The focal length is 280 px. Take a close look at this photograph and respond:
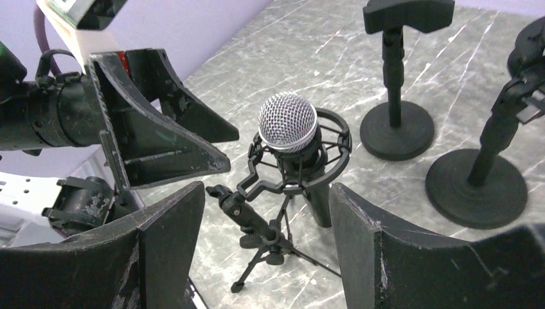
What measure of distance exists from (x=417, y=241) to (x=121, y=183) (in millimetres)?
207

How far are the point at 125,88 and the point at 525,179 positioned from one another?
0.454 m

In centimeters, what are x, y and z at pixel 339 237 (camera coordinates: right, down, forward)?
(2.7, 3.7, 12.3)

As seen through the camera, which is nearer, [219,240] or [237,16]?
[219,240]

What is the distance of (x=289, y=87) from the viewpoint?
588 mm

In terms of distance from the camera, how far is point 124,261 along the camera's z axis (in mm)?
73

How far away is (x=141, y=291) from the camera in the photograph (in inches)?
3.22

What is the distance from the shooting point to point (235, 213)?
252 millimetres

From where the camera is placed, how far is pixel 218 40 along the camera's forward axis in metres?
0.779

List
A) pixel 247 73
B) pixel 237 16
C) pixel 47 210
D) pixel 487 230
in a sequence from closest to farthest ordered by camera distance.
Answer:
1. pixel 487 230
2. pixel 47 210
3. pixel 247 73
4. pixel 237 16

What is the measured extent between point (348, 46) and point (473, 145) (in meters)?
0.319

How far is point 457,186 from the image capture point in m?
0.357

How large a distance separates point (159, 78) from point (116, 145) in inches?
4.10

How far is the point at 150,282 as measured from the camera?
0.087 metres

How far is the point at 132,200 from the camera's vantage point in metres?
0.546

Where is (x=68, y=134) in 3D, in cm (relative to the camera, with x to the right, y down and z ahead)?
(-17.5, -1.5, 23.1)

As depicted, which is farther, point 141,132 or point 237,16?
point 237,16
